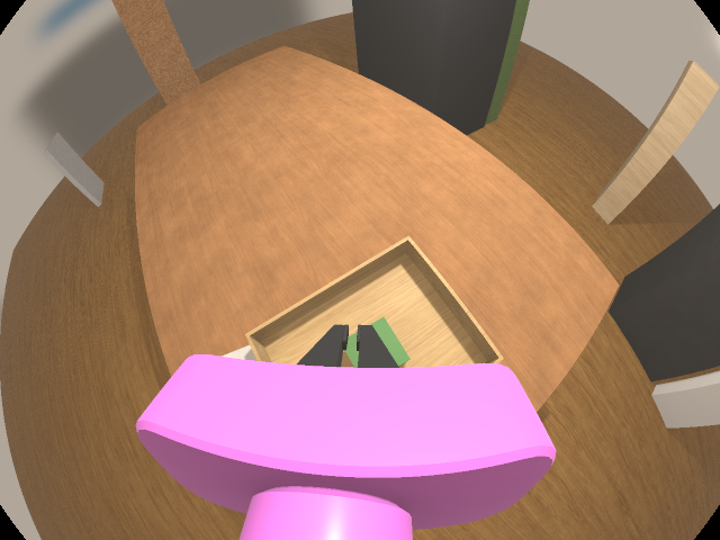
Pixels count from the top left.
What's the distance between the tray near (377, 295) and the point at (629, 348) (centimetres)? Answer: 147.6 centimetres
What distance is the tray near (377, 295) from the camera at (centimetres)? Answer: 40.2 centimetres
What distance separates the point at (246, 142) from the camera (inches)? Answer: 23.4 inches
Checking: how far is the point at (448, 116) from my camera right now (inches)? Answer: 46.8 inches
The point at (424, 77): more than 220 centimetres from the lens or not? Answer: no
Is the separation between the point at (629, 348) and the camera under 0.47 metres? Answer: no
